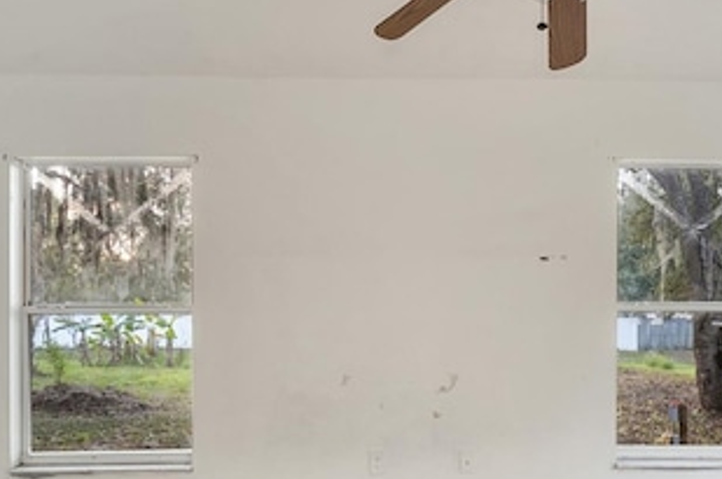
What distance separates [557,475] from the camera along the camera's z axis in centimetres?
302

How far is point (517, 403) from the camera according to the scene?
122 inches

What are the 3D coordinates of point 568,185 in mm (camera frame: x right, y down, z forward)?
(1101, -265, 3252)

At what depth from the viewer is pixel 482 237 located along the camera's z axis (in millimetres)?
3237

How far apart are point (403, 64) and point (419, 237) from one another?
0.84 metres

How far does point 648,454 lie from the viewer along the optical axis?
3119mm

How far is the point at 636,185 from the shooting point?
3.35 metres

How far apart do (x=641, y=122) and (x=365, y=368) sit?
194 centimetres

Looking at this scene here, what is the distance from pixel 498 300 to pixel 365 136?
1.10m

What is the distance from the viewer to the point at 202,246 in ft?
10.8

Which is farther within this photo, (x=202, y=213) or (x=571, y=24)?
(x=202, y=213)

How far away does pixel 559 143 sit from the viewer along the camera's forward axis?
130 inches

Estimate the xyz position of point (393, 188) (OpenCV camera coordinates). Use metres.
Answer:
(0.19, -0.25, 3.30)

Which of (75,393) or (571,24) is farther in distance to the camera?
(75,393)

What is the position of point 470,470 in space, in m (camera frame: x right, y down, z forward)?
(0.58, 1.21, 3.05)

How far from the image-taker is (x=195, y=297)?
3.25 metres

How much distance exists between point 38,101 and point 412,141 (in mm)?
1927

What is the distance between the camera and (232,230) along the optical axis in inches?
130

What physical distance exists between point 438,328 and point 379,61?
1342 millimetres

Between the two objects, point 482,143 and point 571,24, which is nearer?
point 571,24

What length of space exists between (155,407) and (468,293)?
1.79 meters
